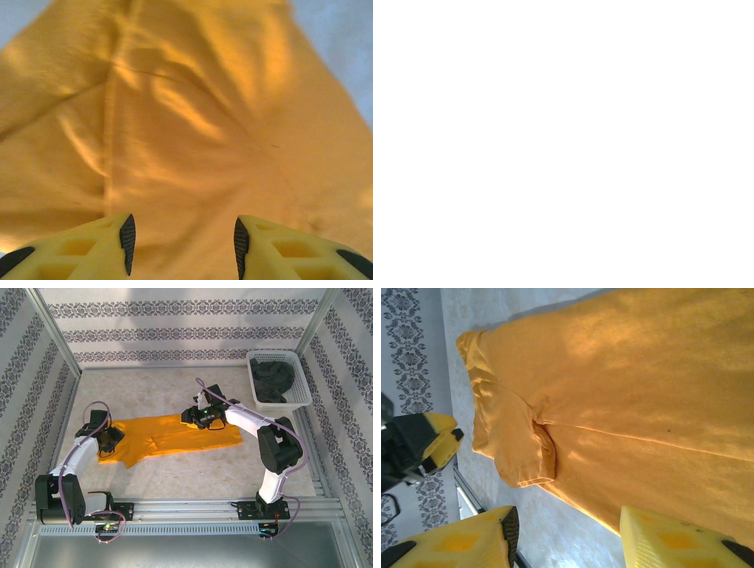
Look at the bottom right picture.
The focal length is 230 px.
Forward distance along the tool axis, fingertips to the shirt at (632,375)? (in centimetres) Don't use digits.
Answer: Ten centimetres
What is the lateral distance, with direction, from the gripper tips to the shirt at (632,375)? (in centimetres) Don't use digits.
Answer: Five centimetres to the right
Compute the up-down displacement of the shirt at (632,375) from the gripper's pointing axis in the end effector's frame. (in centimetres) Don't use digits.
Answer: Three centimetres up
